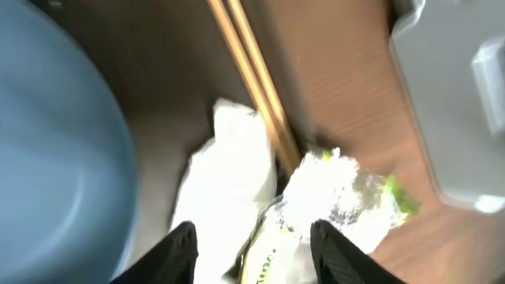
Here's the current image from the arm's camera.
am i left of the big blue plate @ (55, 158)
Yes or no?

no

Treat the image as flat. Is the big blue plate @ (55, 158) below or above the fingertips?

above

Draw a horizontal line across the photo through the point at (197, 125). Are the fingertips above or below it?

below

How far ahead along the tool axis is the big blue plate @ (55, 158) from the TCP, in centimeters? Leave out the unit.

6.7

